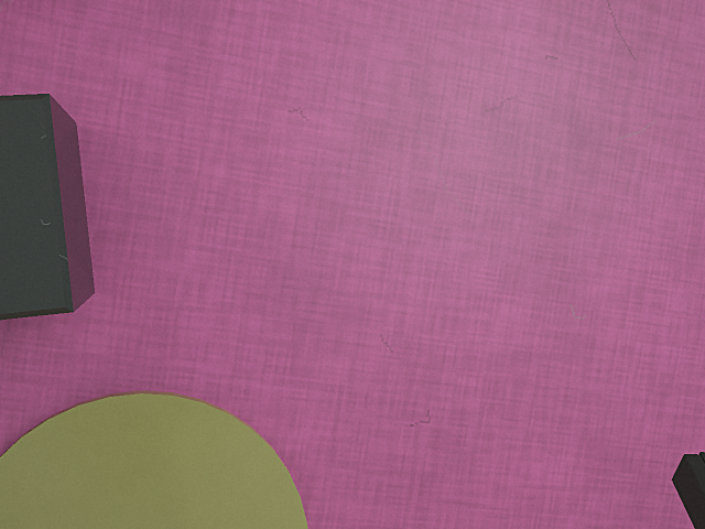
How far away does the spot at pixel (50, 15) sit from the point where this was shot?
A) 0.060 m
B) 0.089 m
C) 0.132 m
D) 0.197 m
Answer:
D) 0.197 m
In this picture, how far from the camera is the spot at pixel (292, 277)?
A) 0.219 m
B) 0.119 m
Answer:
A) 0.219 m
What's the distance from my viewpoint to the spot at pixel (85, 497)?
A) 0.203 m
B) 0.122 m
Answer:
A) 0.203 m
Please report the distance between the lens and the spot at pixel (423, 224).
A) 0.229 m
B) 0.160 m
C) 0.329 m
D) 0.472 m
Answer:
A) 0.229 m
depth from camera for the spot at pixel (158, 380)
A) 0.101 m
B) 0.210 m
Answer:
B) 0.210 m
